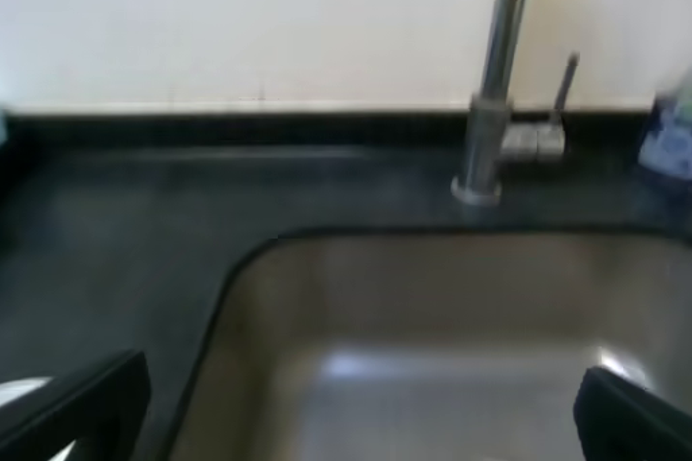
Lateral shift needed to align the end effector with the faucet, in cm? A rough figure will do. Maybe 12 centimeters right.
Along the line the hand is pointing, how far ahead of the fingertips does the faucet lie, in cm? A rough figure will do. 32 centimeters ahead.
